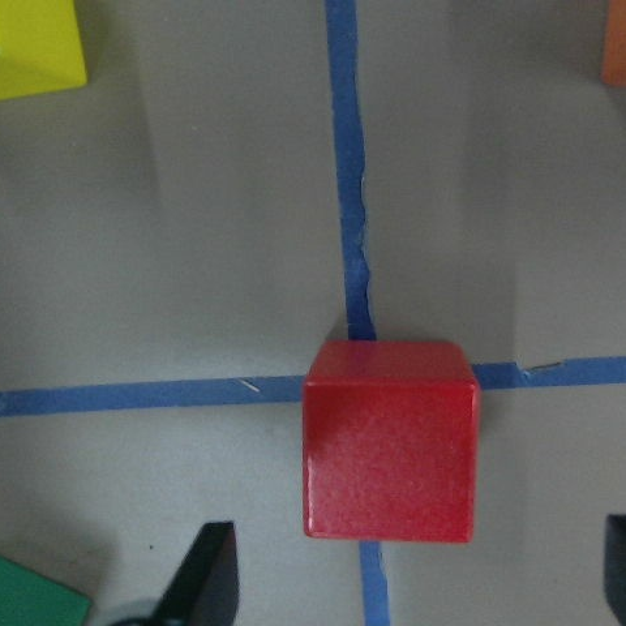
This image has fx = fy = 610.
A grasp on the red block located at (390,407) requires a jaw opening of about 48mm.
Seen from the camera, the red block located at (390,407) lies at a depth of 166mm.
